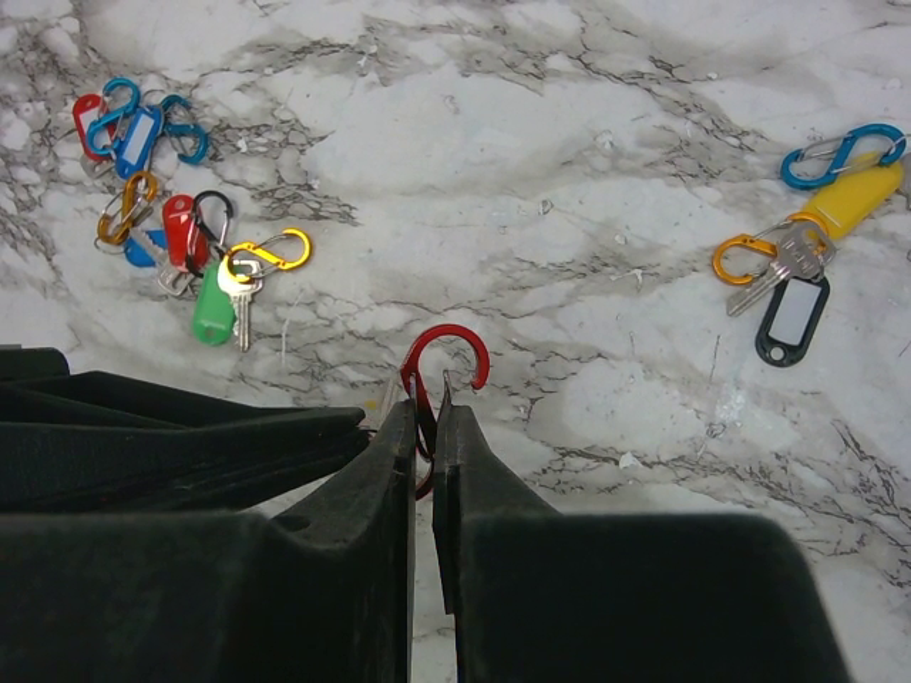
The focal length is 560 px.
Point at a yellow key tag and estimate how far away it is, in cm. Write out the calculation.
Location: (849, 199)
Edge pixels: (841, 175), (872, 210)
Size in the image = √((872 − 841)² + (210 − 175)²) = 47 px
True size ≈ 2.1 cm
Distance = focal length × true size / size in the image = 560 × 2.1 / 47 = 25.0 cm
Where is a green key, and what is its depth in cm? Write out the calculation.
Location: (214, 316)
Edge pixels: (198, 301), (234, 309)
Size in the image = √((234 − 198)² + (309 − 301)²) = 37 px
True size ≈ 2.1 cm
Distance = focal length × true size / size in the image = 560 × 2.1 / 37 = 31.8 cm
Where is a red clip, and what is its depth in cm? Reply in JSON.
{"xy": [422, 413], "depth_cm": 13.3}
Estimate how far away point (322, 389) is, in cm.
30.6
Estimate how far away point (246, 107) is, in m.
0.333
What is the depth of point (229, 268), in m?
0.318
